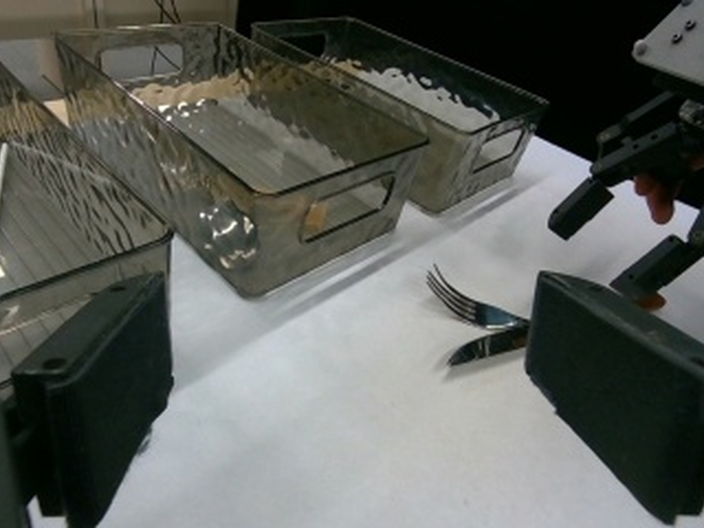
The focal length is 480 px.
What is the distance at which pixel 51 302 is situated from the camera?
0.171 metres

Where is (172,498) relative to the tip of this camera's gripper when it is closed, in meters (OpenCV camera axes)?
(-0.074, 0.090, 0.077)

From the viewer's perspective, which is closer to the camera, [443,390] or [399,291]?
[443,390]

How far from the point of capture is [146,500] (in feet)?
0.615

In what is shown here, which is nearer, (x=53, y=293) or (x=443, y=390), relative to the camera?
(x=53, y=293)

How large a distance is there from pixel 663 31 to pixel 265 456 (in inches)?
11.39

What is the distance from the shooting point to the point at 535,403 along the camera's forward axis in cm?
27.7

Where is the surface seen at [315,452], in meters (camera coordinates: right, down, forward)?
(-0.017, 0.088, 0.223)

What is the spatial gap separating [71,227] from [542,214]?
38.6 centimetres

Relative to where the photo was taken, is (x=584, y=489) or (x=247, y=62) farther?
(x=247, y=62)

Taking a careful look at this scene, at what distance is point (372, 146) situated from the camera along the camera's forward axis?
36.7cm

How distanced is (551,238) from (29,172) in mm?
412

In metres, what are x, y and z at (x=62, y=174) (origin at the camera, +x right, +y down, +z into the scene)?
(-0.175, -0.054, 0.275)

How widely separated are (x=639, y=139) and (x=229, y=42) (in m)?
0.344

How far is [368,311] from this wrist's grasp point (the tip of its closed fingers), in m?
0.191

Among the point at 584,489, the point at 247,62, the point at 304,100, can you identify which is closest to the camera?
the point at 584,489

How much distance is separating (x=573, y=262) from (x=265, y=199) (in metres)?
0.273

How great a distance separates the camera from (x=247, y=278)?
0.904 ft

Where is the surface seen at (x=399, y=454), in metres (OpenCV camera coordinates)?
(0.022, 0.092, 0.233)

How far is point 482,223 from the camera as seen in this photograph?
1.365 ft

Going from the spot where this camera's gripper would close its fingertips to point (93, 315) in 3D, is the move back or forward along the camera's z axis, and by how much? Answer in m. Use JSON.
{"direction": "back", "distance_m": 0.038}

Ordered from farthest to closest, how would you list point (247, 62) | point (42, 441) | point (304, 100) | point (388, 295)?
point (247, 62) > point (304, 100) > point (388, 295) > point (42, 441)

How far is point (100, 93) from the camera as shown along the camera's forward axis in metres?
0.320

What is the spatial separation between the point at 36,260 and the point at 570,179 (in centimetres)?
49.8

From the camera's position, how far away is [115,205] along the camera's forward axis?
23.5 cm

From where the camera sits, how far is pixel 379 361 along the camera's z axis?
0.897 feet

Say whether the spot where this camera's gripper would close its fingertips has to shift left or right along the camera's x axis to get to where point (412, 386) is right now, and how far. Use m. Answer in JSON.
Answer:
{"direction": "right", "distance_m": 0.033}
